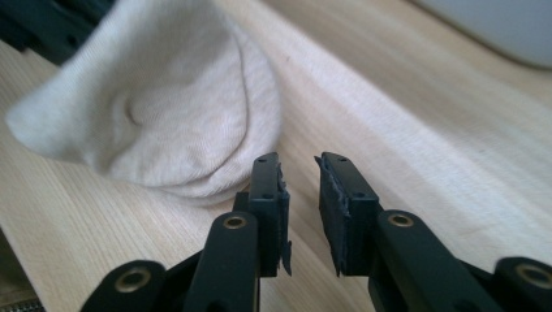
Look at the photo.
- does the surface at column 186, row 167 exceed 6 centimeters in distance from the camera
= yep
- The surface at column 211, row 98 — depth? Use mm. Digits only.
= 114
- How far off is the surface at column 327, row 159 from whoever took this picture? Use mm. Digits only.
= 88
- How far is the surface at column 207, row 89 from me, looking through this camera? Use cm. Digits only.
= 11.3
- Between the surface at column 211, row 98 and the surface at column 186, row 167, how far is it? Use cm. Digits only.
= 2.9
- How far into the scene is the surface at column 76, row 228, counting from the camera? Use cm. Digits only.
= 13.3
